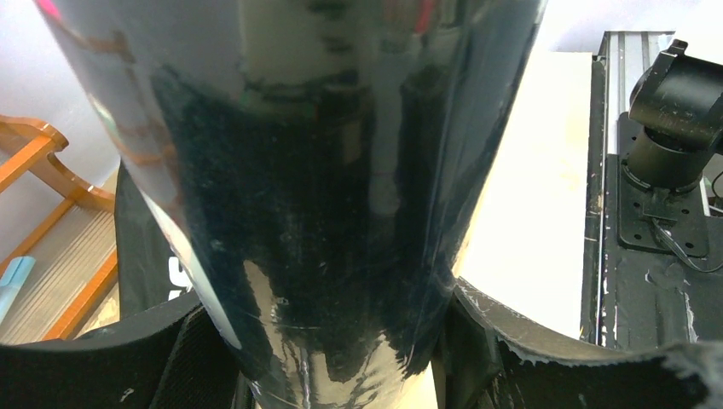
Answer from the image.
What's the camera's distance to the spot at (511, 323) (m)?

0.088 m

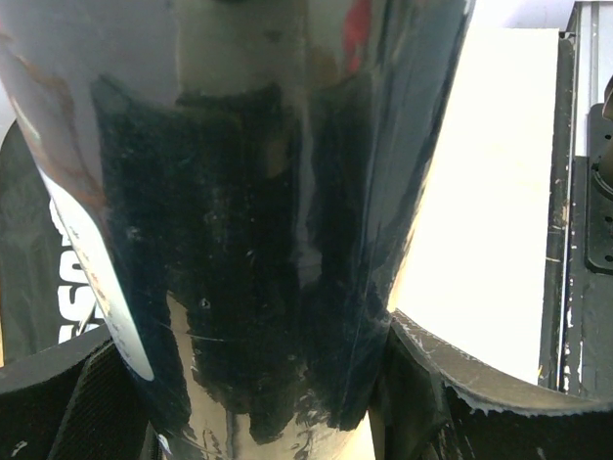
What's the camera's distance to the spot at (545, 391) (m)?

0.077 m

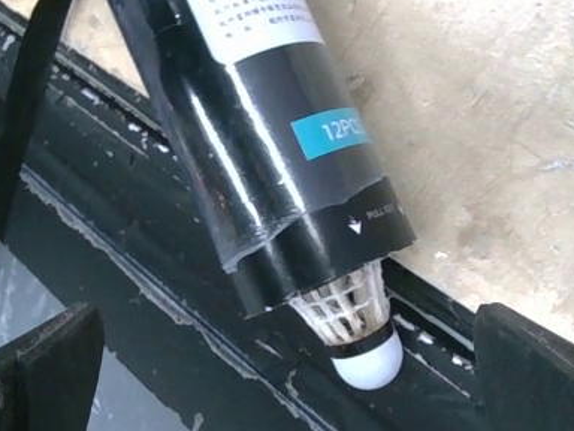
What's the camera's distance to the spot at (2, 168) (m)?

0.368 m

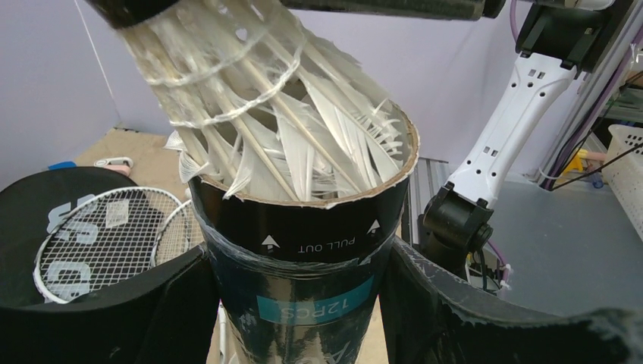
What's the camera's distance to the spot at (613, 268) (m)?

0.542 m

